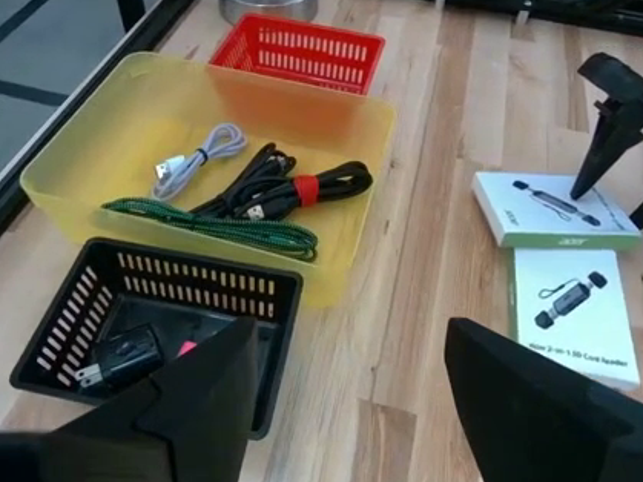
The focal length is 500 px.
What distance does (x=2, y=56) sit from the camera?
2011 mm

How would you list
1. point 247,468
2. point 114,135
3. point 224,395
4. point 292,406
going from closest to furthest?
1. point 224,395
2. point 247,468
3. point 292,406
4. point 114,135

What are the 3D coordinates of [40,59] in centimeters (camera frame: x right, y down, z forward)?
(-114.8, -74.3, 200.9)

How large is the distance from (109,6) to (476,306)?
8.110 ft

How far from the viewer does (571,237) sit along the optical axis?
15.81 inches

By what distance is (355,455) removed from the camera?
316 millimetres

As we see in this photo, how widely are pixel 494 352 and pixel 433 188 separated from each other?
0.39 meters

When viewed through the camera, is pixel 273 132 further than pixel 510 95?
No

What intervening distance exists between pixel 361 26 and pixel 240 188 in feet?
1.08

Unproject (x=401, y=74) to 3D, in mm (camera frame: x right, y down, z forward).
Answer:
(90, -189, 571)

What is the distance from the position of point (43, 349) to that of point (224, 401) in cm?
27.2

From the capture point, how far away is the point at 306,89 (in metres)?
0.44

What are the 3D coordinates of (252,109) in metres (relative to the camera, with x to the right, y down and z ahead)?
(-0.066, -0.124, 0.473)

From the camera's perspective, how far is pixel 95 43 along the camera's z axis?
6.884 ft

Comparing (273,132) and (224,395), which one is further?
(273,132)

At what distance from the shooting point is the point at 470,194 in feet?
1.52

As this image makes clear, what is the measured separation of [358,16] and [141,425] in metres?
0.66

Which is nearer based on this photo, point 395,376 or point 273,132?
point 395,376

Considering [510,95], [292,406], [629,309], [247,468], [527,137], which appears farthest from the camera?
[510,95]

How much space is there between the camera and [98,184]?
43.6 cm

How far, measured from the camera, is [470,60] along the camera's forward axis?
1.955 feet

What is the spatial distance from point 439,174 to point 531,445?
42.2 centimetres

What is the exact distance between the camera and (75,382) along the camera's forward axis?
1.056 feet
